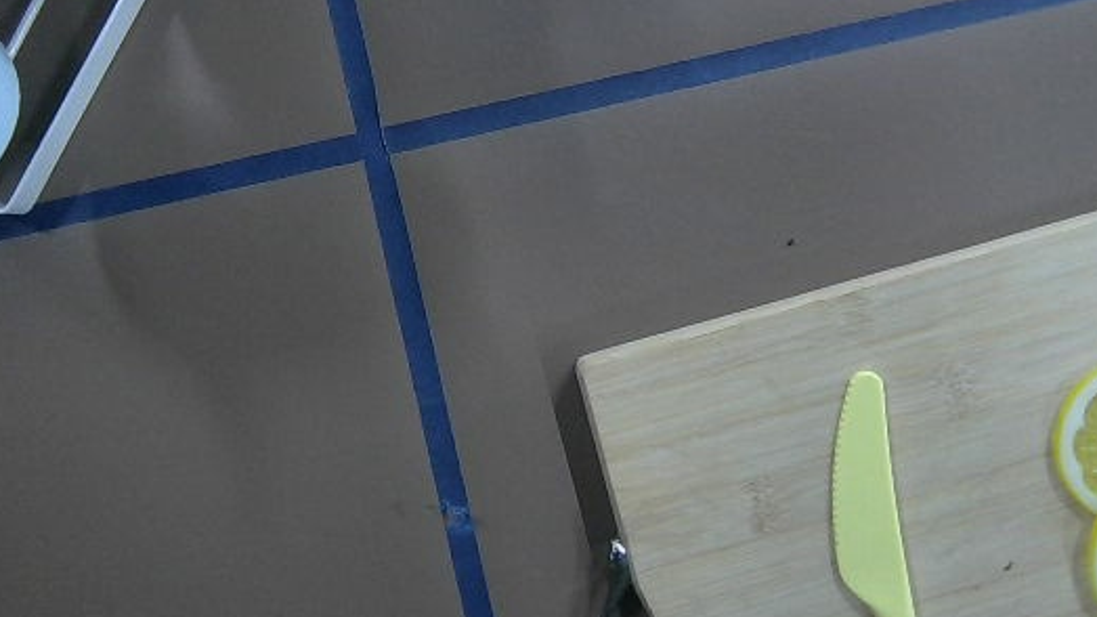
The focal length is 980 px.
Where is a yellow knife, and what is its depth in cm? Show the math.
Pixel: (871, 555)
Opposite edges: (838, 562), (902, 551)
Size in pixels = √((902 − 838)² + (562 − 551)²) = 65 px
True size ≈ 2.2 cm
Distance = focal length × true size / size in pixels = 980 × 2.2 / 65 = 33.2 cm
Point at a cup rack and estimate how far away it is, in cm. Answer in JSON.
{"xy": [45, 156], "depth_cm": 33.6}
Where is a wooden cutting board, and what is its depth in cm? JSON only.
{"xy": [712, 416], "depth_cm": 33.2}
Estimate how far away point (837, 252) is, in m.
0.348
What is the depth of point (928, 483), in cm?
33.4
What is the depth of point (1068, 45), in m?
0.353
